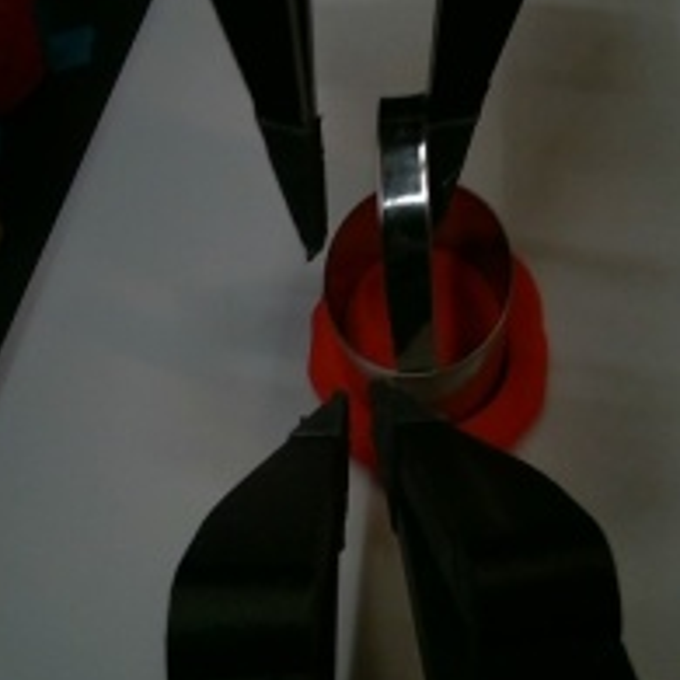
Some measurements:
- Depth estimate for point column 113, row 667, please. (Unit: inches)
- The camera is 6.1 inches from point column 113, row 667.
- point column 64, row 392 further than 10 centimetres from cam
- Yes.
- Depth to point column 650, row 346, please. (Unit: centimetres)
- Estimated at 18.2 centimetres.
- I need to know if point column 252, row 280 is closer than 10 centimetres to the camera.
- No.
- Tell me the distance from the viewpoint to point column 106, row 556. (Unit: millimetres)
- I'd say 168 millimetres.
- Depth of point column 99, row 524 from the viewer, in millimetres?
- It's 172 millimetres away.
